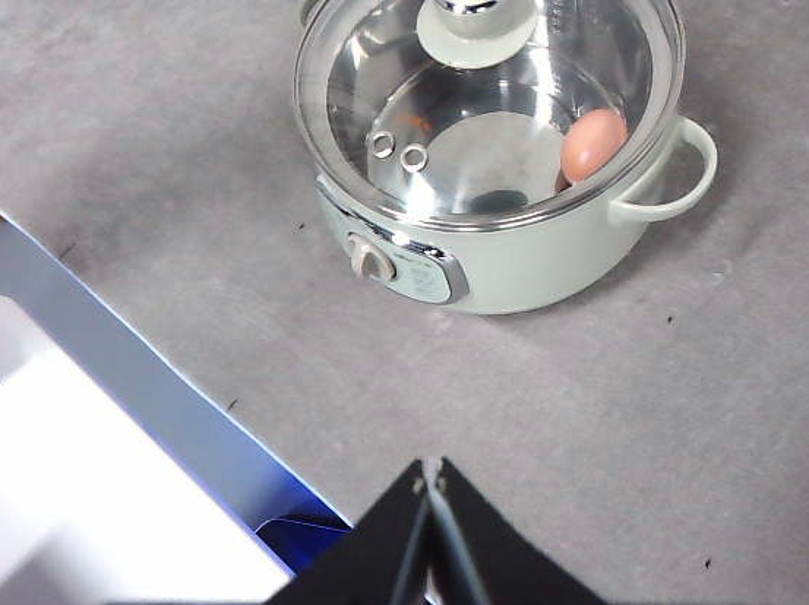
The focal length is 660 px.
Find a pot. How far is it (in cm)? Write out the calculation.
Pixel: (537, 263)
Edges: (313, 157), (719, 157)
Size in pixels = 719 - 313 = 406 px
Real size ≈ 23.9 cm
Distance = focal length × real size / size in pixels = 660 × 23.9 / 406 = 38.9 cm
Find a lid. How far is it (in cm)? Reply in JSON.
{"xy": [479, 132], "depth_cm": 53.3}
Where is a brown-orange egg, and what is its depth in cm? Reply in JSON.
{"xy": [594, 143], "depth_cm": 43.6}
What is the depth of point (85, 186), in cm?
59.5
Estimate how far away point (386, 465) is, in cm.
46.7
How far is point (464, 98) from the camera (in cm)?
53.2
